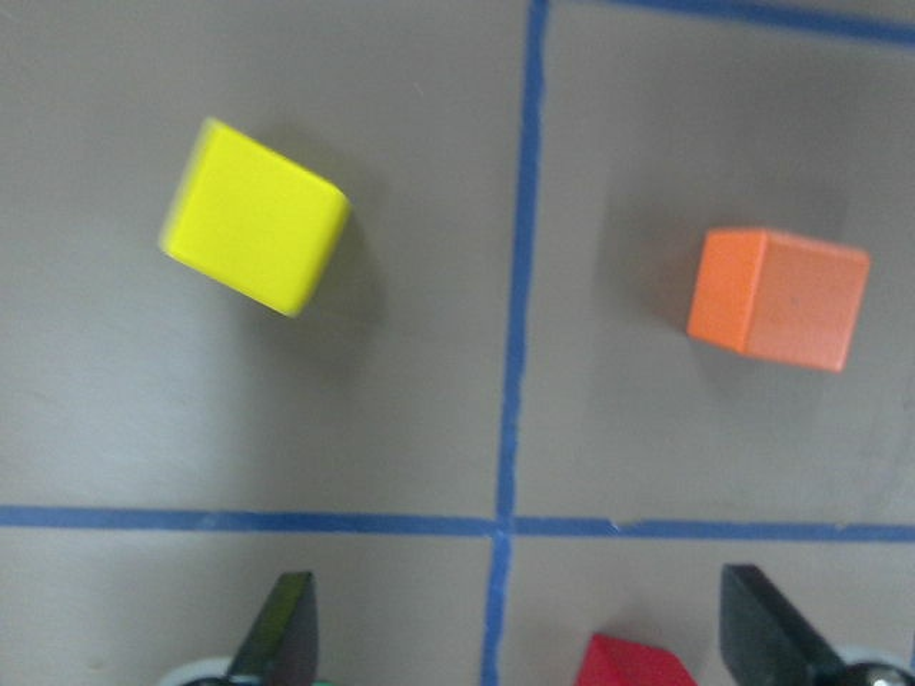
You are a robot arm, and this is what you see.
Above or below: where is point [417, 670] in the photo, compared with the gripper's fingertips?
Below
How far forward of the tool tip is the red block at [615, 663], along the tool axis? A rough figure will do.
0.15 meters
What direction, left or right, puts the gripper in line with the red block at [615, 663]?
Right
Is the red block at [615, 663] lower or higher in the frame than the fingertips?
Lower
